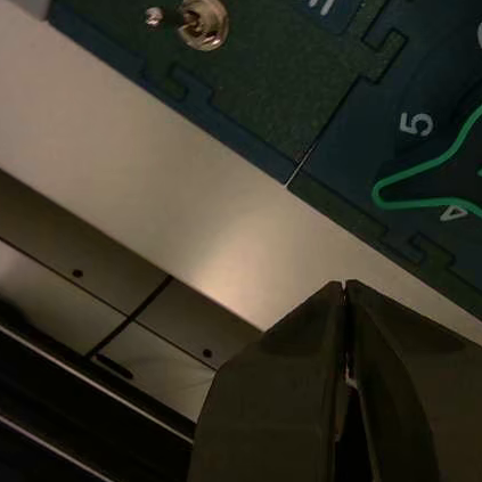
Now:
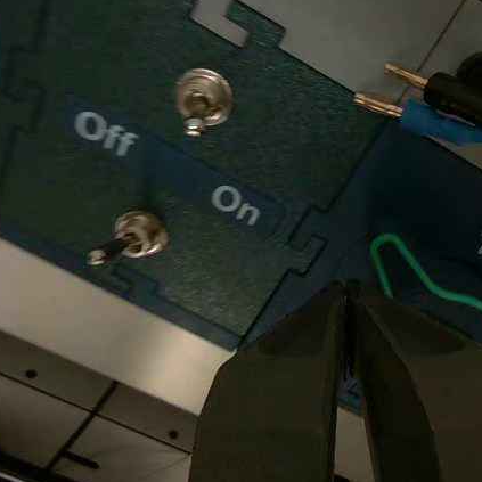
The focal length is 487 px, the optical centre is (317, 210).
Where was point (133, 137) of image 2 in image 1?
out of view
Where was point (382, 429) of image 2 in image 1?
on the gripper
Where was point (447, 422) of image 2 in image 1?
on the gripper
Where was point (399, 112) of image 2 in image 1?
out of view
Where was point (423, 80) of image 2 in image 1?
out of view
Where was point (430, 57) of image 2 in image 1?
out of view
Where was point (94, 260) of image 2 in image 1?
[150, 19]
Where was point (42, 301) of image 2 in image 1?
[94, 169]
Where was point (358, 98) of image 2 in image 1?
out of view
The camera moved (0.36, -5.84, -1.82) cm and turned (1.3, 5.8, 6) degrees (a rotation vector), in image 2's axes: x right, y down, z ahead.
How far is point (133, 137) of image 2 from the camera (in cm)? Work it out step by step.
Match in image 1: out of view, so can't triangulate
Depth ≈ 15.1 cm
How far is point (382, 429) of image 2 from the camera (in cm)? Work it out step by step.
Match in image 1: it moves with the camera, so can't triangulate
Depth ≈ 10.4 cm
